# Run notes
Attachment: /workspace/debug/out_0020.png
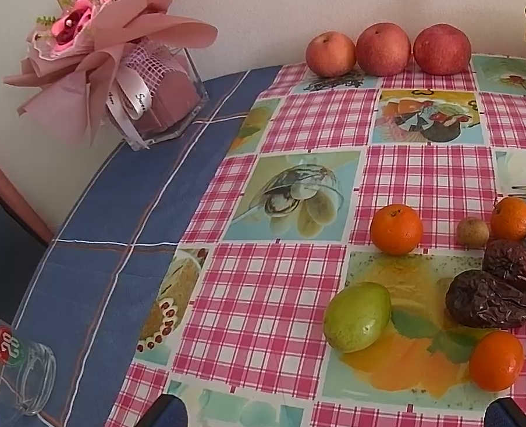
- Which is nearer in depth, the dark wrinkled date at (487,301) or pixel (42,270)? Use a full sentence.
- In the depth comparison of the dark wrinkled date at (487,301) and pixel (42,270), the closer one is the dark wrinkled date at (487,301).
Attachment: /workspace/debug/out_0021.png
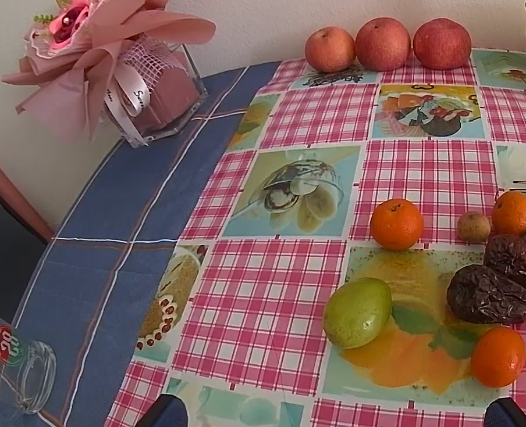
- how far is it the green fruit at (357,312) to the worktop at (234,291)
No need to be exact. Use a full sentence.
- The actual distance between the green fruit at (357,312) and the worktop at (234,291) is close to 5 inches.
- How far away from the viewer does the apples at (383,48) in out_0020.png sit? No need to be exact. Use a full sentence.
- The depth of the apples at (383,48) in out_0020.png is 16 inches.
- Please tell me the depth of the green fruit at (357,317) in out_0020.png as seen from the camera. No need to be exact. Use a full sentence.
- The green fruit at (357,317) in out_0020.png is at a depth of 8 inches.
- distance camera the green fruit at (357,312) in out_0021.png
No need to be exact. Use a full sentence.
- Measured from the camera, the green fruit at (357,312) in out_0021.png is 8 inches away.
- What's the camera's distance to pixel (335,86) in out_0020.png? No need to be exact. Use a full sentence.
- Pixel (335,86) in out_0020.png has a depth from the camera of 18 inches.
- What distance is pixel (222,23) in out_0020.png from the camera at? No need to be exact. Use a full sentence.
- Pixel (222,23) in out_0020.png has a depth from the camera of 22 inches.
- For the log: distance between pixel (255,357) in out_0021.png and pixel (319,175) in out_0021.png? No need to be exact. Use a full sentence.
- The direct distance between pixel (255,357) in out_0021.png and pixel (319,175) in out_0021.png works out to 7 inches.
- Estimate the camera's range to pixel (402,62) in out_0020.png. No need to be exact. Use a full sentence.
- The z-distance from the camera to pixel (402,62) in out_0020.png is 17 inches.
